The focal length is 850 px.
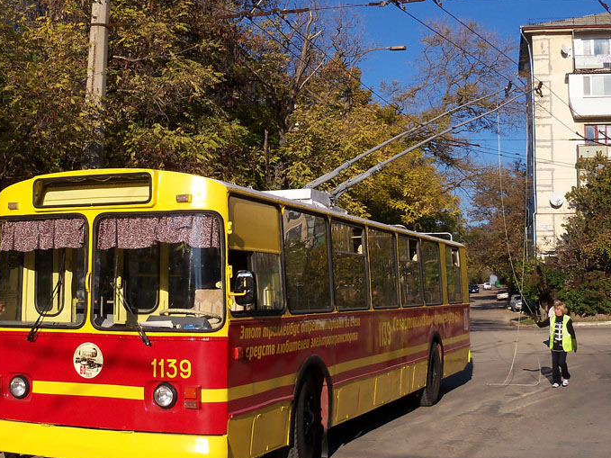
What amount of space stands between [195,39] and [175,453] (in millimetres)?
13917

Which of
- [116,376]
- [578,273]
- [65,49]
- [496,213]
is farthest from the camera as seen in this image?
[496,213]

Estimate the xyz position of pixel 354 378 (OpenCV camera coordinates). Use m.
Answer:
(0.60, 1.82, 10.50)

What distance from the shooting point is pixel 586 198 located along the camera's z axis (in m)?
45.4

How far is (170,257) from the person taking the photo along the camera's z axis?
7549 millimetres

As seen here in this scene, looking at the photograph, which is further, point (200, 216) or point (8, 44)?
point (8, 44)

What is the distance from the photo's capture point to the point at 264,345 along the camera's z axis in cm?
788

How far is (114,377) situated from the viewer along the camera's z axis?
733 centimetres

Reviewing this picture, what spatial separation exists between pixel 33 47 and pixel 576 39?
45.8 metres

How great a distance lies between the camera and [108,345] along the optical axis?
24.2ft

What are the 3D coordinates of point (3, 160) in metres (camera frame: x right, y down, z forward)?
(-5.14, -1.16, 14.11)

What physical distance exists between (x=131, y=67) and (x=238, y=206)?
9.95m

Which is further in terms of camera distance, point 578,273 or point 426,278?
point 578,273

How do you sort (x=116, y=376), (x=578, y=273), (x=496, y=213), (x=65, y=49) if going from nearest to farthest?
(x=116, y=376), (x=65, y=49), (x=578, y=273), (x=496, y=213)

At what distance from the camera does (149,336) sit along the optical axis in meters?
7.26

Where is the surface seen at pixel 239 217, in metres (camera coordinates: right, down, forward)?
(-0.60, -0.11, 7.70)

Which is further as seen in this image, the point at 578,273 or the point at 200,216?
the point at 578,273

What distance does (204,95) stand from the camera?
18765 millimetres

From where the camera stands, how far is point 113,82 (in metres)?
16.7

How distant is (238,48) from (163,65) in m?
4.35

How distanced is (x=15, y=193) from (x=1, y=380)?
177 centimetres

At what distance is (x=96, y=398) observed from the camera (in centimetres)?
737

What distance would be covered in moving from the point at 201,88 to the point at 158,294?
31.2ft
